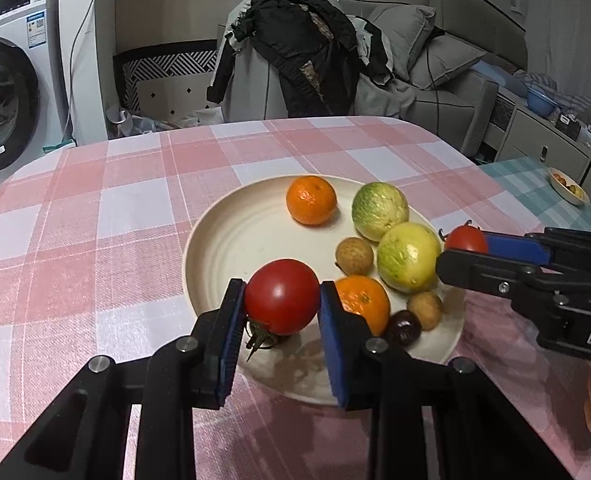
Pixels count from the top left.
In terms of depth, which comes first from the camera: point (408, 316) or point (143, 112)? Answer: point (408, 316)
Which object has the greater depth, point (183, 91) or point (384, 107)? Answer: point (183, 91)
How far is point (267, 442) from where the picture was taken? Give it in centimetres. Answer: 12.9
